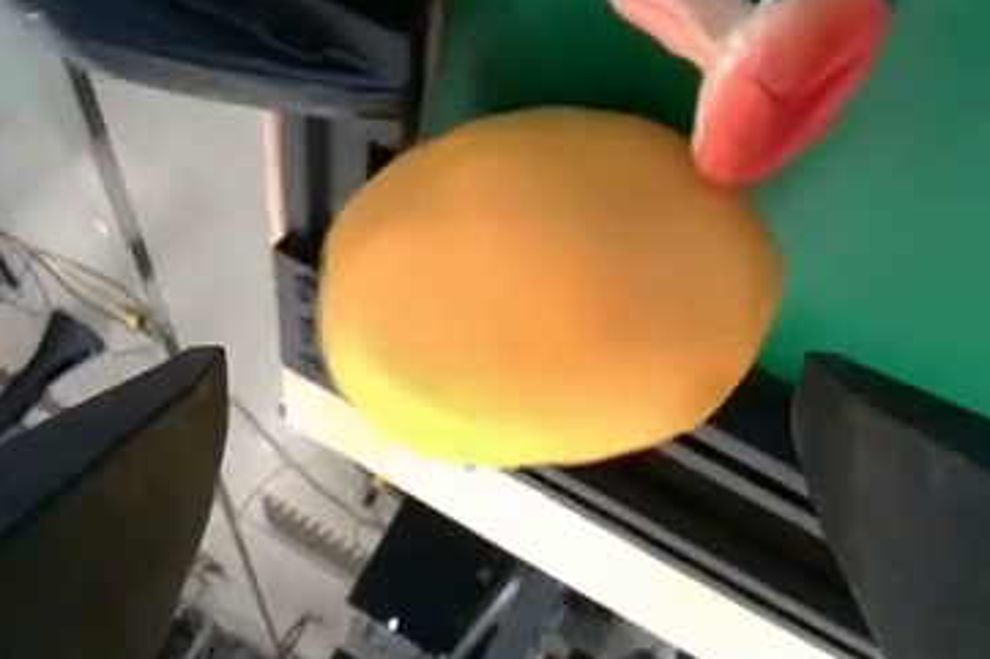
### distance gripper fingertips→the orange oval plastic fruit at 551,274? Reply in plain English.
Straight-line range from the fingertips to the orange oval plastic fruit at 551,274: 1.5 centimetres.

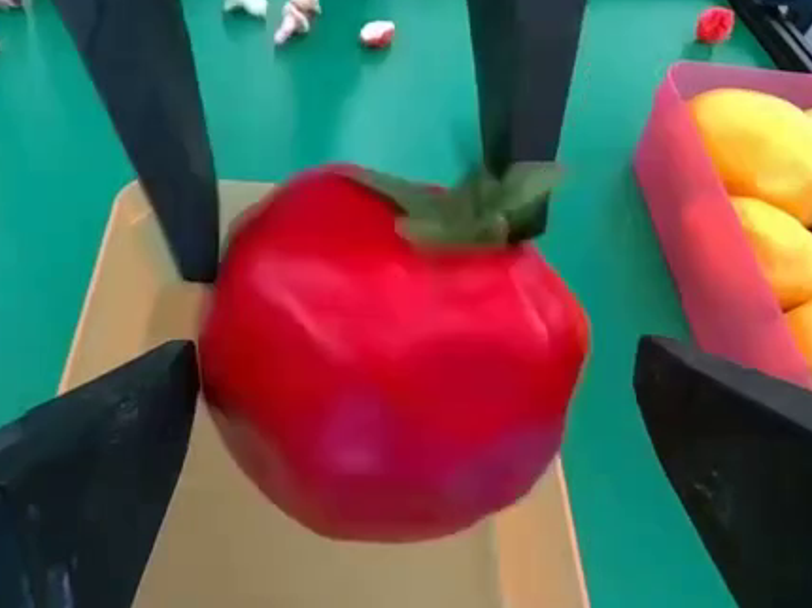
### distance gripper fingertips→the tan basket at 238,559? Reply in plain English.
Straight-line range from the fingertips to the tan basket at 238,559: 18.8 centimetres.

